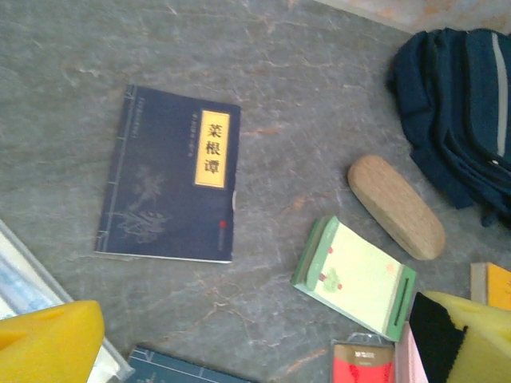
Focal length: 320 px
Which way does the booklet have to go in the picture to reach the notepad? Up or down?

Down

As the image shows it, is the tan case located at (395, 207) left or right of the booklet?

Right

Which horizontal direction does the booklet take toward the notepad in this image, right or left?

Right

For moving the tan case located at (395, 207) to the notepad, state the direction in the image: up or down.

Down

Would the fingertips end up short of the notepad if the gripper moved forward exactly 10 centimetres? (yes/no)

Yes

